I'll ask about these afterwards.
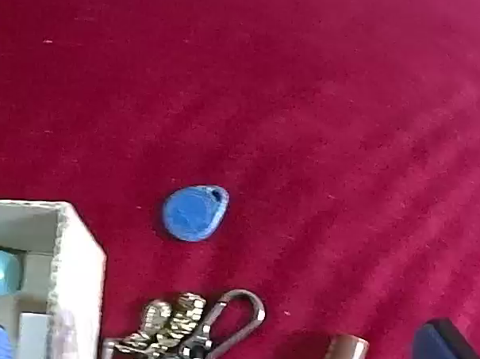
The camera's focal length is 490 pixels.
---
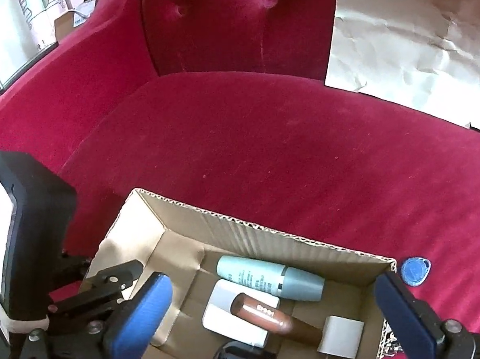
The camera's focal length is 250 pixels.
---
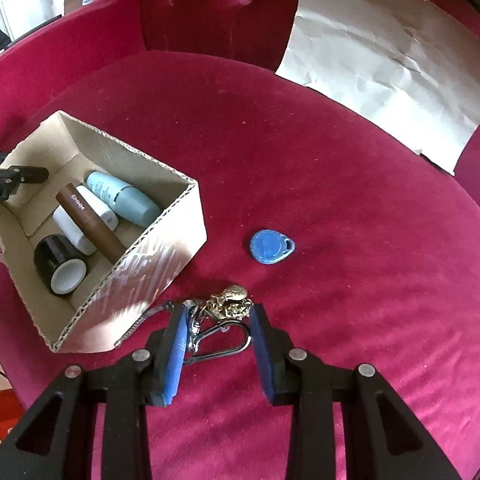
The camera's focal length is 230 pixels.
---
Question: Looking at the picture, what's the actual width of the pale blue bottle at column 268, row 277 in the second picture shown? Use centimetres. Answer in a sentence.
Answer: The true width of the pale blue bottle at column 268, row 277 in the second picture shown is 2.4 cm.

